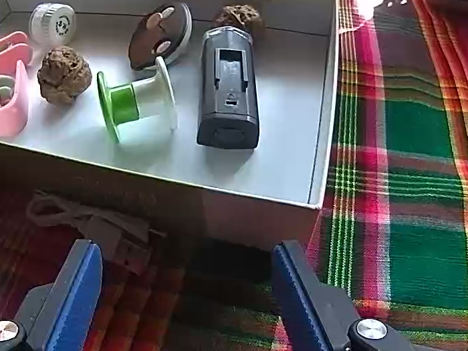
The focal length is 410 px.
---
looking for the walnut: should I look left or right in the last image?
Left
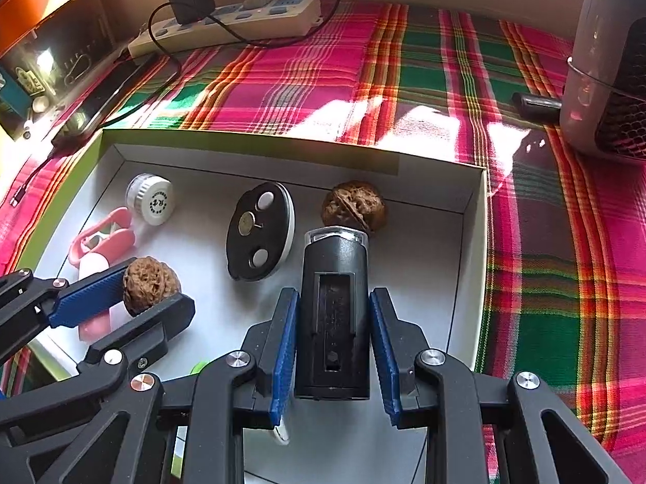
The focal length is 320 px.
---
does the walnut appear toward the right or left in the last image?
Left
